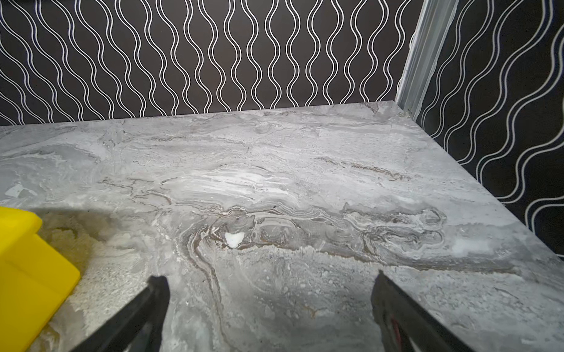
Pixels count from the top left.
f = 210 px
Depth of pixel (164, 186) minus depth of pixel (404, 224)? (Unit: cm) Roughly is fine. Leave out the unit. 6
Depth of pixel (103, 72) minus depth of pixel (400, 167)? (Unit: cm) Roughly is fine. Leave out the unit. 15
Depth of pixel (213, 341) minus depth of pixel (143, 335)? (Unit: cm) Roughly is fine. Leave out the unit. 7
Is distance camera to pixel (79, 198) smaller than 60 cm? yes
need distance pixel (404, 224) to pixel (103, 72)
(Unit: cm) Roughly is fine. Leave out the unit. 64
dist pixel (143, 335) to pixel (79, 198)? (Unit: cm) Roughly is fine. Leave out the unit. 30
